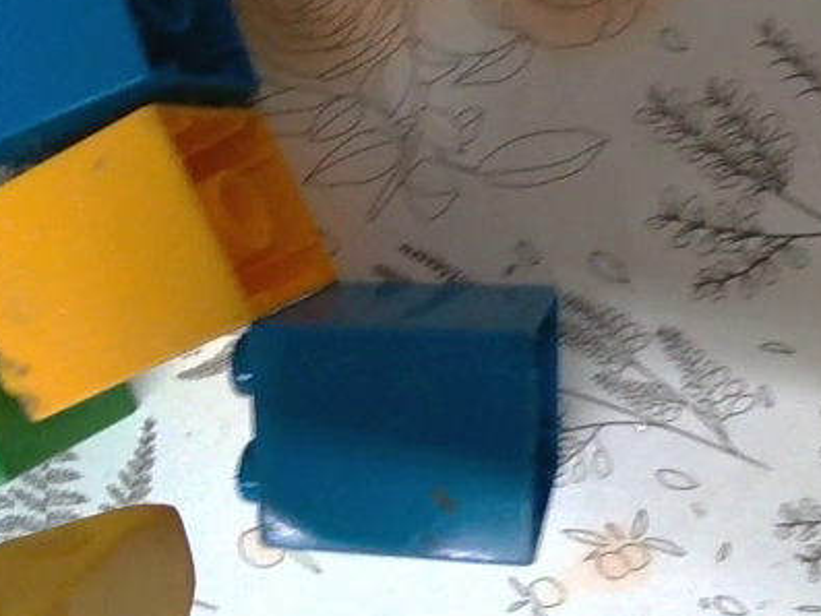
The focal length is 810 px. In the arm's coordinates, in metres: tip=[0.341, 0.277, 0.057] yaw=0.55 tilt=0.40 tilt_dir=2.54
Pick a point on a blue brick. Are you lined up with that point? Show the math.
Blue brick: at (52, 1)
Where the gripper would land: (544, 501)
Gap right in the image ≈ -0.064 m
Gap up in the image ≈ 0.066 m
Image right, in the arm's axes = (cos(yaw), sin(yaw)) = (cos(0.55), sin(0.55)) = (0.853, 0.523)
Image up, in the arm's axes = (-sin(yaw), cos(yaw)) = (-0.523, 0.853)
Move = gap right × image right + gap up × image up = -0.064 × (0.853, 0.523) + 0.066 × (-0.523, 0.853) = (-0.089, 0.023) m
New position = tip + move = (0.341, 0.277) + (-0.089, 0.023) = (0.252, 0.300) m
Length of the move = √((-0.089)² + 0.023²) = 0.092 m
Lined up (within 0.02 m)? 0.092 ≥ 0.02, so no
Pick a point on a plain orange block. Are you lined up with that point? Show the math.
Plain orange block: at (168, 232)
Where the gripper would land: (544, 501)
Gap right in the image ≈ -0.050 m
Gap up in the image ≈ 0.035 m
Image right, in the arm's axes = (cos(yaw), sin(yaw)) = (cos(0.55), sin(0.55)) = (0.853, 0.523)
Image up, in the arm's axes = (-sin(yaw), cos(yaw)) = (-0.523, 0.853)
Move = gap right × image right + gap up × image up = -0.050 × (0.853, 0.523) + 0.035 × (-0.523, 0.853) = (-0.061, 0.004) m
New position = tip + move = (0.341, 0.277) + (-0.061, 0.004) = (0.280, 0.281) m
Length of the move = √((-0.061)² + 0.004²) = 0.061 m
Lined up (within 0.02 m)? 0.061 ≥ 0.02, so no
